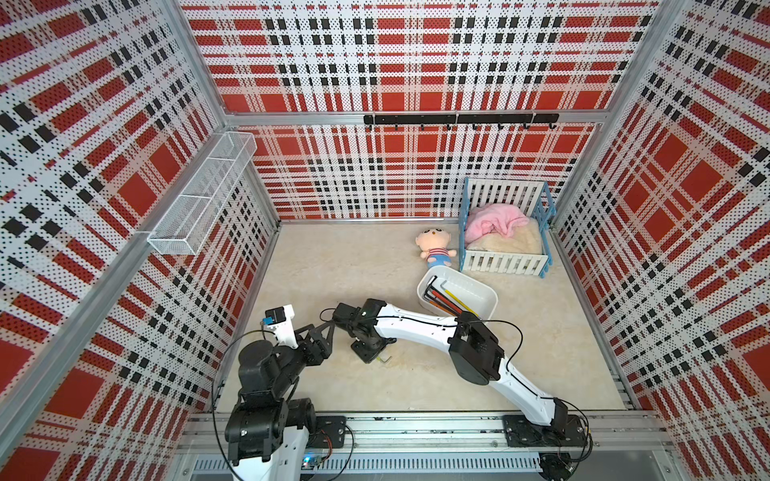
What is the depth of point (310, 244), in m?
1.16
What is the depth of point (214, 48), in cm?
78.4
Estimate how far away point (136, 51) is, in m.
0.63
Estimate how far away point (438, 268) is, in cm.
100.9
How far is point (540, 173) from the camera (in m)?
1.11
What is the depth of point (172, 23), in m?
0.71
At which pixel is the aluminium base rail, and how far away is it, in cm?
(346, 447), 73.8 cm
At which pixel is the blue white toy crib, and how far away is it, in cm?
(504, 225), 101.5 cm
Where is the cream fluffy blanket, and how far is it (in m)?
(527, 239), 1.059 m
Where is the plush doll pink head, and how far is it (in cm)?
(434, 243), 106.1 cm
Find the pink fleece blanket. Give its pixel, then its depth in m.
(483, 218), 1.008 m
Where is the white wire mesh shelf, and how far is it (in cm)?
(182, 230), 69.5 cm
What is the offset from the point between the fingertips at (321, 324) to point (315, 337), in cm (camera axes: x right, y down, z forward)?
1.1, 0.5, -9.0
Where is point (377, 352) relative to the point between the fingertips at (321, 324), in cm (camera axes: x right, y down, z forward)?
12.5, 10.0, 8.9
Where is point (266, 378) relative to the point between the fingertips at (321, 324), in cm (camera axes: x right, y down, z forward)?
-4.1, 4.3, -19.8
